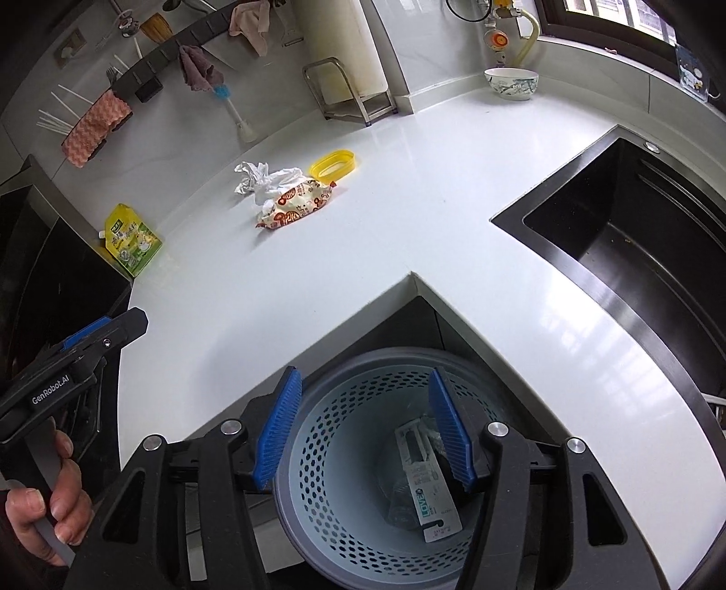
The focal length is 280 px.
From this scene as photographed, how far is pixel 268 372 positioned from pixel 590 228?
0.341m

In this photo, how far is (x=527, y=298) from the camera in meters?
0.192

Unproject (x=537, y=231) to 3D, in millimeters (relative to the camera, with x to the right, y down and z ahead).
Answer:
(163, -74, 219)

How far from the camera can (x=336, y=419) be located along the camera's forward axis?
13.29 inches

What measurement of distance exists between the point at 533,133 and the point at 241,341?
0.495 metres

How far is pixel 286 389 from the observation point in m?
0.102

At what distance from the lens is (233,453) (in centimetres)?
6.8

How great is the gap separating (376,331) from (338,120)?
57.1 centimetres

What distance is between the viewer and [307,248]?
316 mm

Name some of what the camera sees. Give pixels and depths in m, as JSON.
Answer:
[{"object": "flat printed packet", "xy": [429, 490], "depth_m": 0.332}, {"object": "perforated waste basket", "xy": [327, 499], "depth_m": 0.300}]

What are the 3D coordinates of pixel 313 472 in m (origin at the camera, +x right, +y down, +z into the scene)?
(-0.064, 0.204, 0.304)

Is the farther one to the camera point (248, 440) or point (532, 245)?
point (532, 245)

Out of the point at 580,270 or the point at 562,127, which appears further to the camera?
the point at 562,127

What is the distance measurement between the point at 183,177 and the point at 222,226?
0.890ft

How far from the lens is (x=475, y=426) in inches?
3.06

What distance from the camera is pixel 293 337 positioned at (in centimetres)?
25.2

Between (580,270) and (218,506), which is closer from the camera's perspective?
(218,506)

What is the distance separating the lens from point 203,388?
0.854ft
